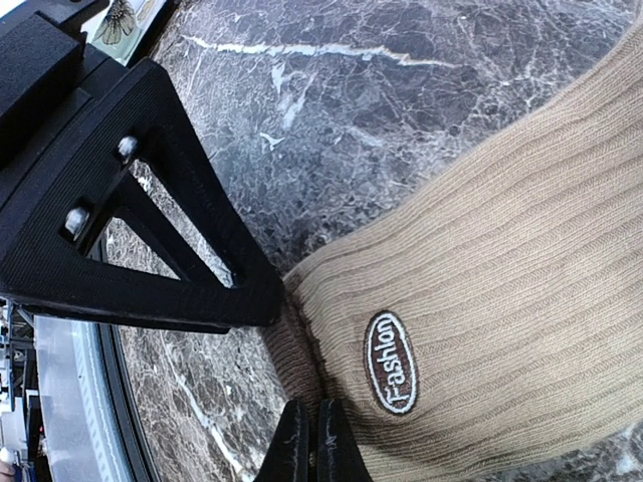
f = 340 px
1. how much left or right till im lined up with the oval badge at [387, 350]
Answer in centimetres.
right by 1.9 centimetres
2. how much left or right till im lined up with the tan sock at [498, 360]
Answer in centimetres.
right by 4.1 centimetres
